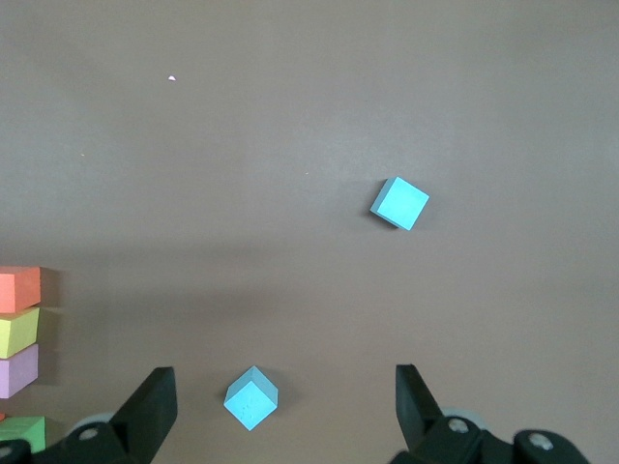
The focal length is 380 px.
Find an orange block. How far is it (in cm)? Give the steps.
Position in the image: (20, 282)
Edges: (20, 267), (20, 309)
Size in the image = 309 − 267 = 42 px
Actual size ≈ 6.5 cm
Distance = focal length × actual size ÷ size in the image = 380 × 6.5 ÷ 42 = 58.8 cm
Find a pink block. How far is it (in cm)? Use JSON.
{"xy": [17, 369], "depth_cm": 57.2}
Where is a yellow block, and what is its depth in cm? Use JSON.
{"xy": [17, 328], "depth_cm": 56.4}
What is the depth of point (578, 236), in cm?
63.6
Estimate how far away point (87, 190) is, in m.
0.59
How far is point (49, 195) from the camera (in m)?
0.59
